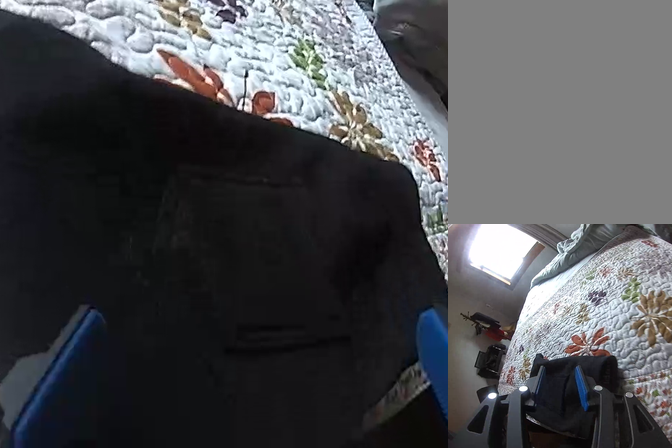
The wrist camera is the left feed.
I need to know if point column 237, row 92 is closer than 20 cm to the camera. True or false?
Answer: false
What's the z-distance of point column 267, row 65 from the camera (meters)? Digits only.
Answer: 0.402
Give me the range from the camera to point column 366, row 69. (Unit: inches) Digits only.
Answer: 24.7
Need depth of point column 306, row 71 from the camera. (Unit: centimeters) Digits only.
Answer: 45.5
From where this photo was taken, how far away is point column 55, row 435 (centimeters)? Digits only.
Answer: 8.4
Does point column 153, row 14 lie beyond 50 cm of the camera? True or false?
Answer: false
